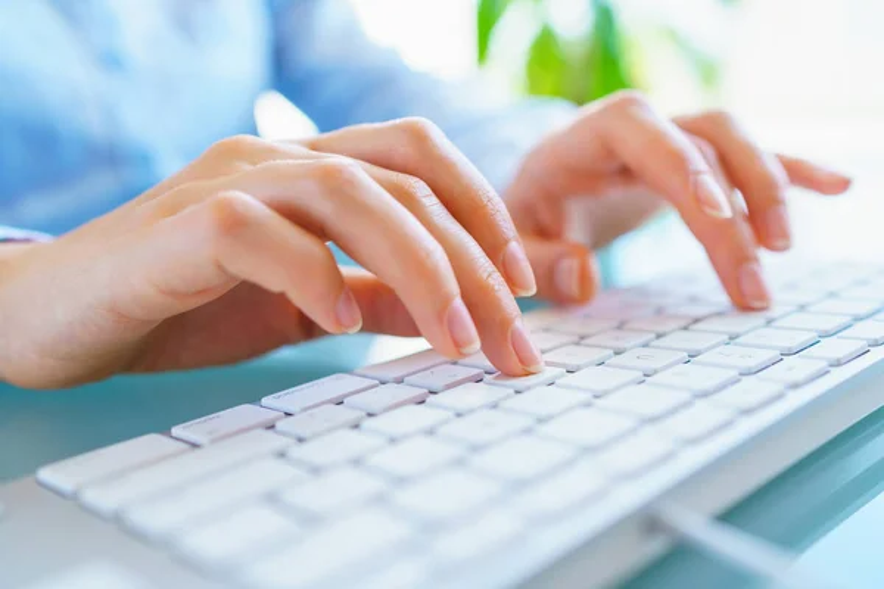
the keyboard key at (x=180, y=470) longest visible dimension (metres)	0.033
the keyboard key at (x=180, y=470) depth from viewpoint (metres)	0.194
